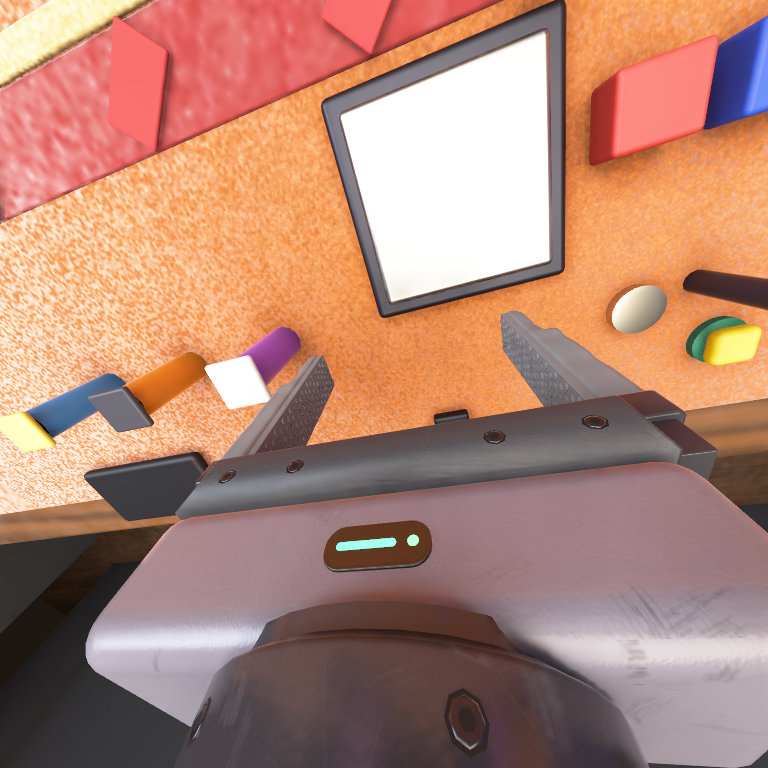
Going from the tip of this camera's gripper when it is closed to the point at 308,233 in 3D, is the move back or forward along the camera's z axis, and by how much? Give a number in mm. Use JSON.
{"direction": "forward", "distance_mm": 34}

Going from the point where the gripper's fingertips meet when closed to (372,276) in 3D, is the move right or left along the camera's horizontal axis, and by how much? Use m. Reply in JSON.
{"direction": "left", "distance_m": 0.025}

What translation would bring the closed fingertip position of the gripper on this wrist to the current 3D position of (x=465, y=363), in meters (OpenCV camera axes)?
(0.055, 0.002, 0.073)

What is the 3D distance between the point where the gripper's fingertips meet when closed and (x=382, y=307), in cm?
6.4

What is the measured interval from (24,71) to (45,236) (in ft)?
0.344

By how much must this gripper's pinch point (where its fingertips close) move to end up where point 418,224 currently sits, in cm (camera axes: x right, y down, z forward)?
(0.7, -8.9, 1.3)

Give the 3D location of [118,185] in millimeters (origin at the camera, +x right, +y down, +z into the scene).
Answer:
(-196, -147, 214)

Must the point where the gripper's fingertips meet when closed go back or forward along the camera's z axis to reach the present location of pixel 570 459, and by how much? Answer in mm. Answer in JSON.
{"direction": "back", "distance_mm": 128}

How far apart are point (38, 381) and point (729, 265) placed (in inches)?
24.64

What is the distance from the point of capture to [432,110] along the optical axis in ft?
0.554

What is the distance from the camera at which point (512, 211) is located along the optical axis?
18.9cm

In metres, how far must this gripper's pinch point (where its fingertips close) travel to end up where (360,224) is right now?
0.100

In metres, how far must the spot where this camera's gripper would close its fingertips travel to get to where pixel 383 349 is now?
0.076

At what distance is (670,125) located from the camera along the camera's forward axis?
0.153 m

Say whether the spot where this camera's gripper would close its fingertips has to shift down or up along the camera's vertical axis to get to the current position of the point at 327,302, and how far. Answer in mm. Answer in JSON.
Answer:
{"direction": "up", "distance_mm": 48}

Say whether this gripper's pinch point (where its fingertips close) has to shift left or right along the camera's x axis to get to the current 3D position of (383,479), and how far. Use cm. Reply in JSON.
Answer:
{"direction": "left", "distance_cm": 1.7}

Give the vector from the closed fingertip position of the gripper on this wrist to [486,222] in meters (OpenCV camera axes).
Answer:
(0.052, -0.088, 0.009)

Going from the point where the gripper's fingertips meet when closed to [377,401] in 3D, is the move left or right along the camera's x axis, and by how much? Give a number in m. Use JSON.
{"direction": "left", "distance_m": 0.023}

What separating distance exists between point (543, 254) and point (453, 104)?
10.5 cm

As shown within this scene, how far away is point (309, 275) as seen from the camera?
0.233 m
